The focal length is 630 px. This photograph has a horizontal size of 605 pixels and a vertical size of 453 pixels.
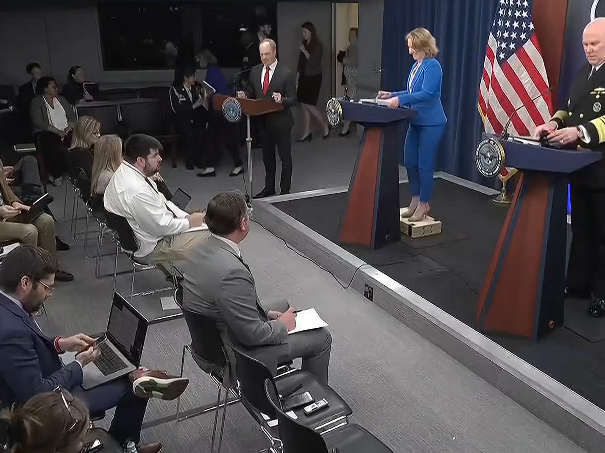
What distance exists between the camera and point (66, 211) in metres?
6.87

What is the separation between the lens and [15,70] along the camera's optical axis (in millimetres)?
9731

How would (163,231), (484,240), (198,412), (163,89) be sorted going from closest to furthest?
1. (198,412)
2. (163,231)
3. (484,240)
4. (163,89)

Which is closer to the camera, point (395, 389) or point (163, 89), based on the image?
point (395, 389)

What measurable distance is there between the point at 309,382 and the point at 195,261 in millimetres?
742

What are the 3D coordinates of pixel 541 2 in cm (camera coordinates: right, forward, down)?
(234, 612, -219)

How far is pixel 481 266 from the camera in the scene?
482 centimetres

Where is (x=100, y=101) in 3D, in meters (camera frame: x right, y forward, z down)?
(-2.89, 9.08, -1.79)

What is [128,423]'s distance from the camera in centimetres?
282

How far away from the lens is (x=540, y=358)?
3549 mm

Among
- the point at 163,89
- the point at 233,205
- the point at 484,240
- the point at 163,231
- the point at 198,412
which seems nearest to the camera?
the point at 233,205

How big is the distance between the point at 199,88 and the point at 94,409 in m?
6.21

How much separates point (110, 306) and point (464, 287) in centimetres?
259

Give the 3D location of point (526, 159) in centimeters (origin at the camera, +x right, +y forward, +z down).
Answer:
(125, 351, -38)

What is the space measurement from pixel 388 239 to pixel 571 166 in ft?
6.68

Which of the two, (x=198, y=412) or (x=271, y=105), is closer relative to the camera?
(x=198, y=412)

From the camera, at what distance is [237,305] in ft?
8.77

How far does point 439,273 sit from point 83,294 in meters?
2.72

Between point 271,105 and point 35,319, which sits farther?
point 271,105

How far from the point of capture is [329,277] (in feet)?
16.5

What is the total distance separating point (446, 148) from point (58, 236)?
4496 millimetres

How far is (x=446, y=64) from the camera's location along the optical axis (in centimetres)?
758

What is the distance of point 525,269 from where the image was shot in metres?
3.66
